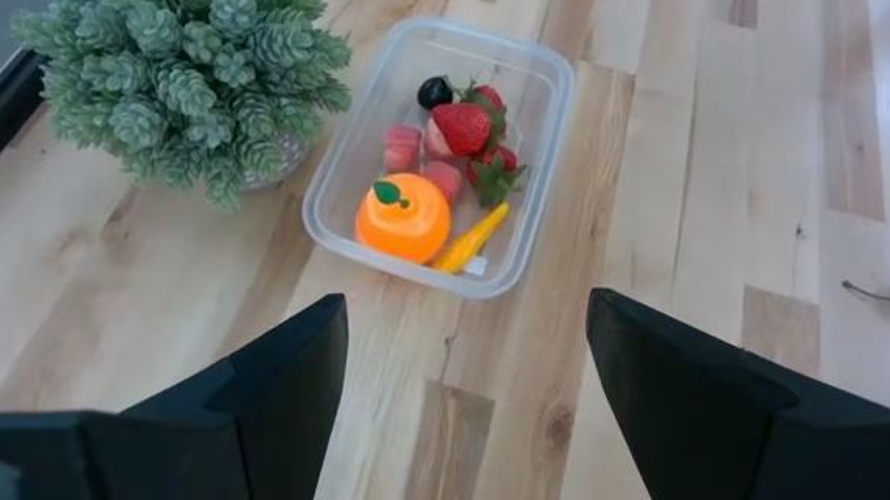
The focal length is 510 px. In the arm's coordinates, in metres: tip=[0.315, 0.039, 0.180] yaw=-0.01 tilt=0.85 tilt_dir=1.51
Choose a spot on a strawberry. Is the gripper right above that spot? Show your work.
Strawberry: at (460, 126)
Spot straight below the gripper: (421, 426)
Error right in the image ≈ 0.021 m
Error up in the image ≈ 0.161 m
Image right, in the arm's axes = (cos(yaw), sin(yaw)) = (cos(-0.01), sin(-0.01)) = (1.000, -0.010)
Image up, in the arm's axes = (-sin(yaw), cos(yaw)) = (0.010, 1.000)
Move = error right × image right + error up × image up = 0.021 × (1.000, -0.010) + 0.161 × (0.010, 1.000) = (0.023, 0.161) m
Goal = tip + move = (0.315, 0.039) + (0.023, 0.161) = (0.338, 0.200) m
Length of the move = √(0.023² + 0.161²) = 0.163 m
Lined up (within 0.02 m)? 0.163 ≥ 0.02, so no
